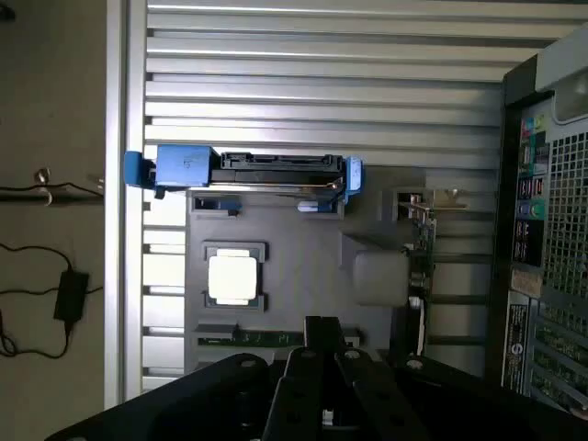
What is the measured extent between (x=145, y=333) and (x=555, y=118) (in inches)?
15.50

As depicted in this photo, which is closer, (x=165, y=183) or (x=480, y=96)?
(x=165, y=183)

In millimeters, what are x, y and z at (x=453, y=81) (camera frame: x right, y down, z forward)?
(146, -131, 326)

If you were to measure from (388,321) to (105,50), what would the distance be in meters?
1.296

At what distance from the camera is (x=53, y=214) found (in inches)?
46.92

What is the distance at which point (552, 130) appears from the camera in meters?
0.270

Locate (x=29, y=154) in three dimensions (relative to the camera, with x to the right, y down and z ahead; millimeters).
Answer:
(-888, -236, 1206)

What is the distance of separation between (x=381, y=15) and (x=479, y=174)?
170 millimetres

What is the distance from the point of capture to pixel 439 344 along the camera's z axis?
33.9cm

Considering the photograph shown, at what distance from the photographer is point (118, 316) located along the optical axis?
1.126 feet

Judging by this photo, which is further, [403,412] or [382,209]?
[382,209]

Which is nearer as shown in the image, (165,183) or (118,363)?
(165,183)

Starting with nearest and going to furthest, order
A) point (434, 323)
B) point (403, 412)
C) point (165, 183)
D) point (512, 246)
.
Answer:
point (403, 412)
point (165, 183)
point (512, 246)
point (434, 323)

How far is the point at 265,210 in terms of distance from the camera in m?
0.329

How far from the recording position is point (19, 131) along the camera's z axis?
3.956 ft

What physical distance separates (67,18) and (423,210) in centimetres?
143.0

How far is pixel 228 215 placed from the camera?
327mm

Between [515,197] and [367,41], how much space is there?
0.627 ft

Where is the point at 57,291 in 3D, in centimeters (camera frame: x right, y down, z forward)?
(-79.0, 22.4, 119.9)

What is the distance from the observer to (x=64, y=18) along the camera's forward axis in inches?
46.87

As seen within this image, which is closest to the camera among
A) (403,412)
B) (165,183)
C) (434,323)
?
(403,412)

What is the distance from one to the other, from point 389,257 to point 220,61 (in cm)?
25.0

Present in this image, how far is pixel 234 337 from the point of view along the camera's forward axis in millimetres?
320
